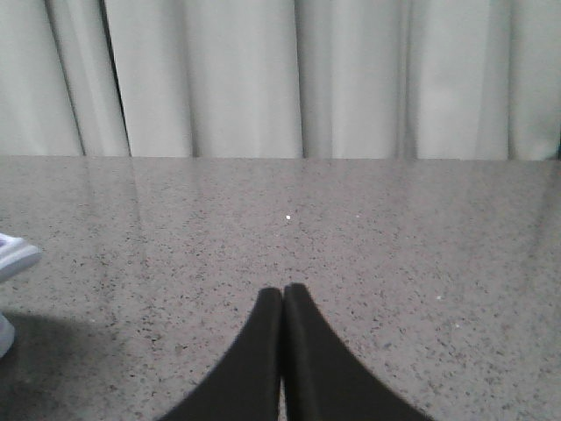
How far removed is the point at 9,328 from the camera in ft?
0.91

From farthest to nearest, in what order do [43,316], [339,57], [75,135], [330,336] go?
[75,135] > [339,57] > [43,316] > [330,336]

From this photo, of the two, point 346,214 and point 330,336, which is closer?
point 330,336

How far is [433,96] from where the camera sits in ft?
1.98

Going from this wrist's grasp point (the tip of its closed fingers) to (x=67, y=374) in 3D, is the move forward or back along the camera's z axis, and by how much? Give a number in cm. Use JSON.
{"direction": "forward", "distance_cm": 13.9}

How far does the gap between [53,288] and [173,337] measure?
0.409 ft

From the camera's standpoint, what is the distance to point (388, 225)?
1.413 ft

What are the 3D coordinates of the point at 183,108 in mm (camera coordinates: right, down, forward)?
(-148, -137, 635)

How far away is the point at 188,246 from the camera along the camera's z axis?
39.8 centimetres

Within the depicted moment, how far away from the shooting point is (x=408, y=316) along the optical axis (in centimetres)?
30.2

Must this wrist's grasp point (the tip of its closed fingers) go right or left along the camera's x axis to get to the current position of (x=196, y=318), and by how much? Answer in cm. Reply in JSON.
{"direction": "left", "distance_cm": 6.2}

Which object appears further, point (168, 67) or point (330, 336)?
point (168, 67)

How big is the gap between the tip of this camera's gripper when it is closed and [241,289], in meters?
0.22

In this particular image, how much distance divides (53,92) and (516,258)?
0.63 metres

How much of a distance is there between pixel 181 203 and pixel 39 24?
1.131 ft

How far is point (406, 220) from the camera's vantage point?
1.452 ft

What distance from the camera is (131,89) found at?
619mm

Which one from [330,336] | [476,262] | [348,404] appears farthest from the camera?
[476,262]

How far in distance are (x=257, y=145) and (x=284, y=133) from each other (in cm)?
4.5

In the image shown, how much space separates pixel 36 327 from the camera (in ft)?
0.97

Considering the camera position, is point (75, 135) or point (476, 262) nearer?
point (476, 262)

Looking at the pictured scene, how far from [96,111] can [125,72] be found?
79mm

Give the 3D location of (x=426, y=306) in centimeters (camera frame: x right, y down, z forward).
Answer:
(10.3, 7.6, 31.1)

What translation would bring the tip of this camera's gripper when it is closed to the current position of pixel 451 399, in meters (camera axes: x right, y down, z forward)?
(0.091, 0.076, 0.118)

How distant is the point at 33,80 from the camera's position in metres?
0.62

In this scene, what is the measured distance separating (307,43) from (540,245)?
39.1 centimetres

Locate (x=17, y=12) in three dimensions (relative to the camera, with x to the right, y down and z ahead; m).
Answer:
(-0.365, -0.258, 0.590)
